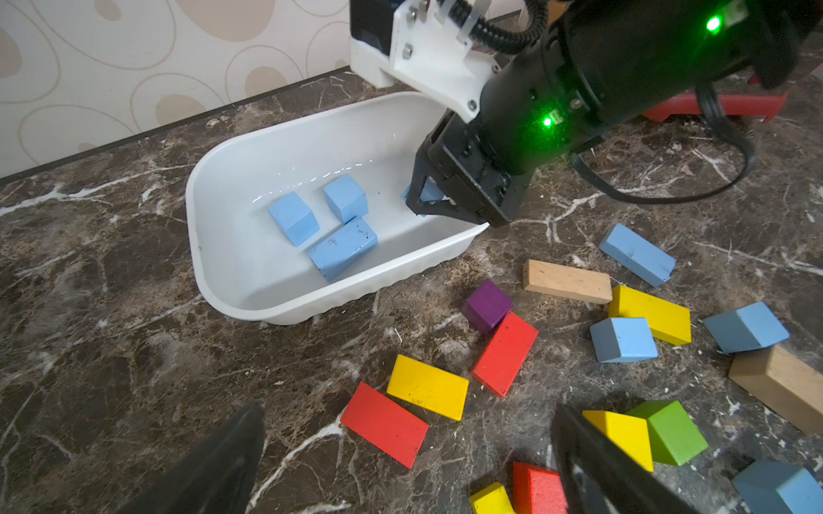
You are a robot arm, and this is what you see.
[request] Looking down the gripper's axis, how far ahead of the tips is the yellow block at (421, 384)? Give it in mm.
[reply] 95 mm
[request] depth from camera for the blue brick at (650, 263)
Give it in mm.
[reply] 273 mm
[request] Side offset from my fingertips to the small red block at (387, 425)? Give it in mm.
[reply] left: 16 mm
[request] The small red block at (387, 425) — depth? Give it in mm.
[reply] 211 mm
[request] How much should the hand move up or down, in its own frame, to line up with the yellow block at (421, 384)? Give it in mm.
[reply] down: 96 mm
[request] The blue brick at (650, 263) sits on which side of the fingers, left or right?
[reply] right
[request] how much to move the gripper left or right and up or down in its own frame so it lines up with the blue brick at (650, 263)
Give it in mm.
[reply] right: 230 mm / down: 41 mm
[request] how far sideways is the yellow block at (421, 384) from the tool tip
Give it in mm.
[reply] right: 10 mm
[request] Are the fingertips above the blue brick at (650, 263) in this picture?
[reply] no
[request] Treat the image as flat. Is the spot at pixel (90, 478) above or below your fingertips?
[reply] below
